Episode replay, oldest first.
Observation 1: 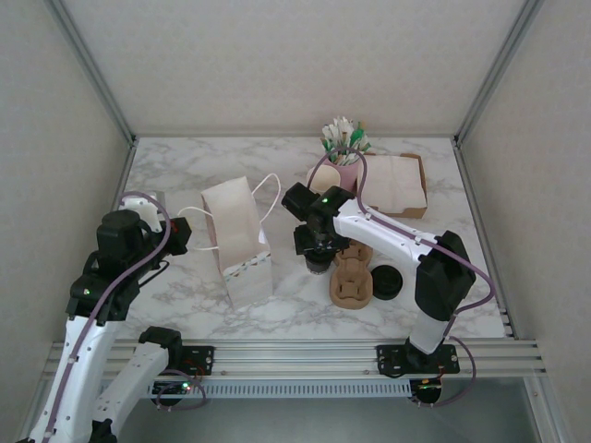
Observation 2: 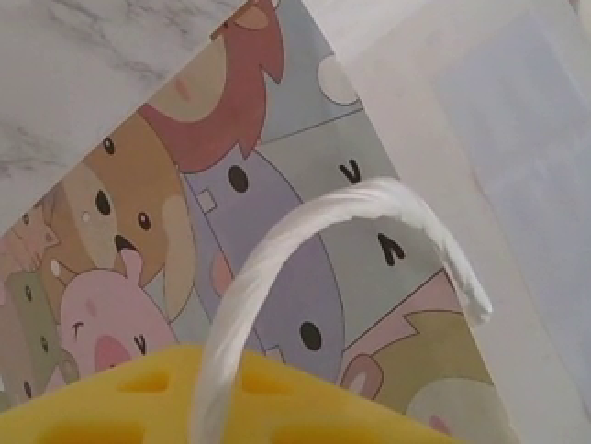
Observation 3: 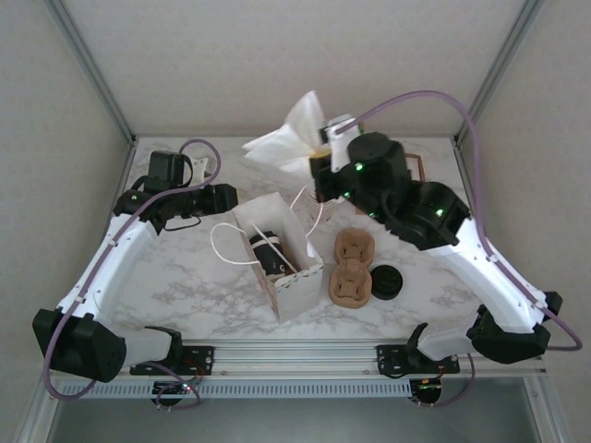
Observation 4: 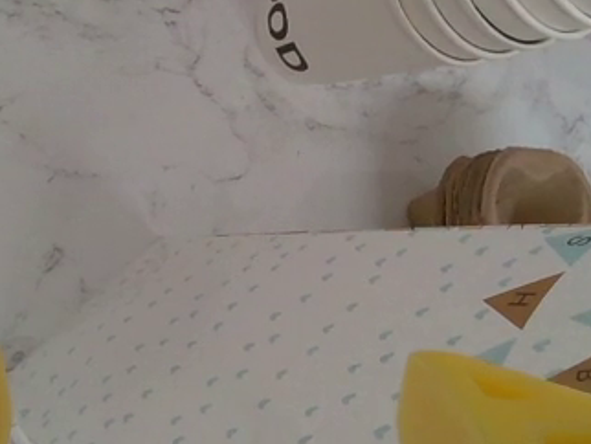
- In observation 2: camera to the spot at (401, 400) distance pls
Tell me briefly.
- About 137 millimetres.
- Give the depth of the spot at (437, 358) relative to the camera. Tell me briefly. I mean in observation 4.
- The spot at (437, 358) sits about 90 millimetres away.
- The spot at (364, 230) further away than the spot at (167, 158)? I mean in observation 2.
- no
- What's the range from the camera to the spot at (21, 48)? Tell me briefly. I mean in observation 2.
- It's roughly 405 millimetres from the lens.
